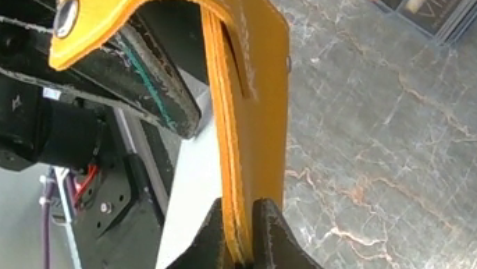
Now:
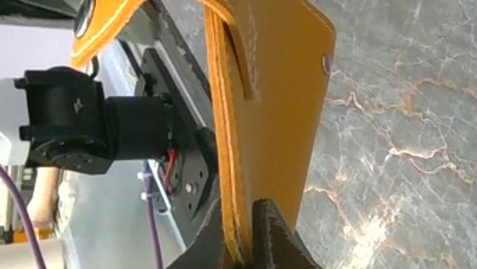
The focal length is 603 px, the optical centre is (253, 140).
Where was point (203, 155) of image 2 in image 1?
[128, 178]
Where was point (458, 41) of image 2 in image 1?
[419, 156]
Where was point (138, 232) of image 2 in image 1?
[19, 233]
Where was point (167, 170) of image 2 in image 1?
[81, 184]
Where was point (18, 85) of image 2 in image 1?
out of view
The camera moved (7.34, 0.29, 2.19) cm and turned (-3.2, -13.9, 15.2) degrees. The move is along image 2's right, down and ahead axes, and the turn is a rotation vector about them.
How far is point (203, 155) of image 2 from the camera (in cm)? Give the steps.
In image 1: (128, 178)
Lens distortion: small
With the camera's turn undone = (128, 178) rotated by (3.2, 13.9, -15.2) degrees = (284, 156)
Shift in x = 284 - 203 = 81 px
Pixels from centre = 284 - 253 = 31 px
Depth = (focal length * move right - pixels from centre * move ahead) / shift = (603 * 7.34 - 31 * 2.19) / 81 = (4426.02 - 67.89) / 81 = 4358.13 / 81 = 53.8 cm
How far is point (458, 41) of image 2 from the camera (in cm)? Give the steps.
In image 1: (419, 156)
Lens distortion: small
With the camera's turn undone = (419, 156) rotated by (3.2, 13.9, -15.2) degrees = (583, 53)
Shift in x = 583 - 458 = 125 px
Pixels from centre = 583 - 253 = 330 px
Depth = (focal length * move right - pixels from centre * move ahead) / shift = (603 * 7.34 - 330 * 2.19) / 125 = (4426.02 - 722.7) / 125 = 3703.32 / 125 = 29.6 cm
